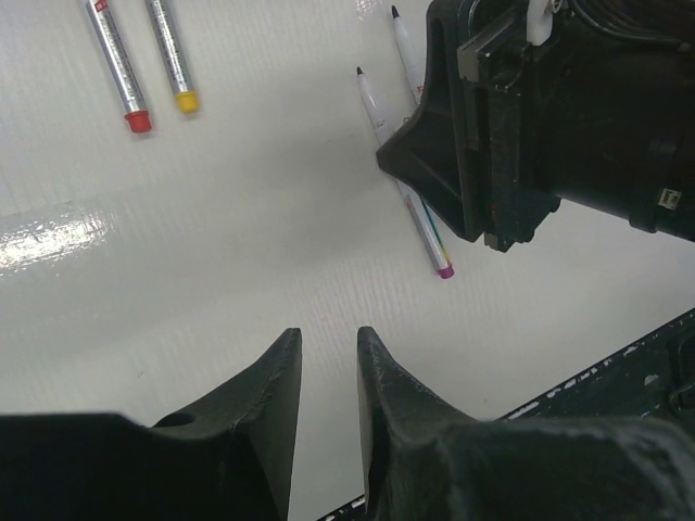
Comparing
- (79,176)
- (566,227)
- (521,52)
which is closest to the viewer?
(521,52)

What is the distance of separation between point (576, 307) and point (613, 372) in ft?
0.242

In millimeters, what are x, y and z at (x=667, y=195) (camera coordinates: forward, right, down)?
(116, 87, -19)

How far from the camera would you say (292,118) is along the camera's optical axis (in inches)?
8.69

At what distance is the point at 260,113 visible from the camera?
8.43 inches

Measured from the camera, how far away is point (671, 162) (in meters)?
0.111

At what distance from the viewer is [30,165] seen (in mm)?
180

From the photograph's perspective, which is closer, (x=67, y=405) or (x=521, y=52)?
(x=521, y=52)

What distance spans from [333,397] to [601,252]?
232mm

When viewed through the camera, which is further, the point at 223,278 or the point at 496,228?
the point at 223,278

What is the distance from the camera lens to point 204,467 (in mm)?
49

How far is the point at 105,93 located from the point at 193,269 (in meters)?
0.088

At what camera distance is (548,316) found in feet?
1.010

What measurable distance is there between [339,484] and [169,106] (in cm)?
23.1

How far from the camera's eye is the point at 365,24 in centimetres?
23.0

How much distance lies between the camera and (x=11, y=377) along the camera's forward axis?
0.612 feet

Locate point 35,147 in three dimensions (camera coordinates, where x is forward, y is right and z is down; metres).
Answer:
(0.180, -0.137, -0.051)
